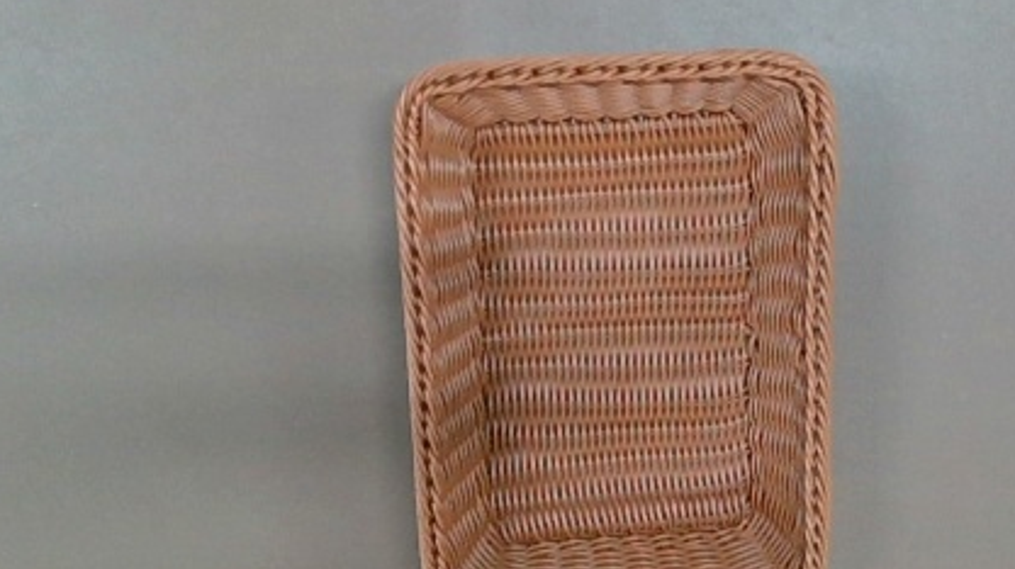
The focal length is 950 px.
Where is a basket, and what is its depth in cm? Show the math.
Pixel: (614, 215)
Edges: (410, 351), (828, 333)
Size in pixels = sqrt((828 - 410)**2 + (351 - 333)**2) = 418 px
Physical size ~ 24.3 cm
Distance = focal length * physical size / size in pixels = 950 * 24.3 / 418 = 55.2 cm
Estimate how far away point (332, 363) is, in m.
0.609
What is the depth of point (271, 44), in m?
0.574
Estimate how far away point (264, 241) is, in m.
0.596
